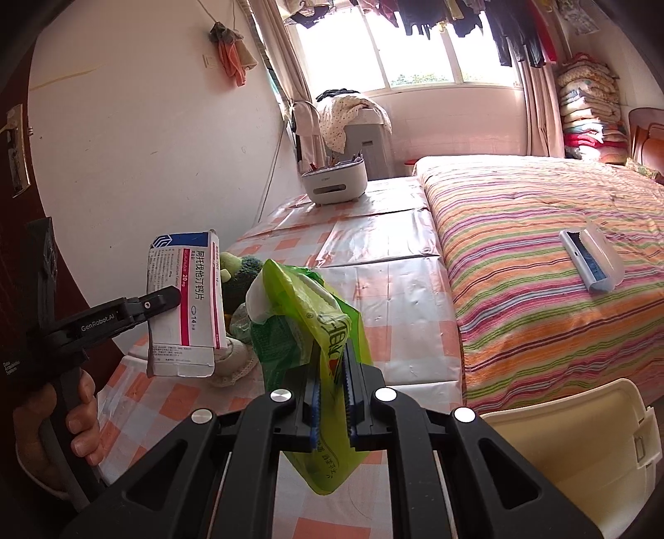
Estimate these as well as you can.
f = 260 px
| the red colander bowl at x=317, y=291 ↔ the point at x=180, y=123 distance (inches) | red colander bowl not found |
| viewer distance to the point at x=145, y=206 (inches) | 24.1 |
| pixel of the striped bed | x=539, y=249 |
| the point at x=423, y=228 depth from viewpoint (inches) | 19.7 |
| the green plastic bag distance to camera (inches) | 4.1 |
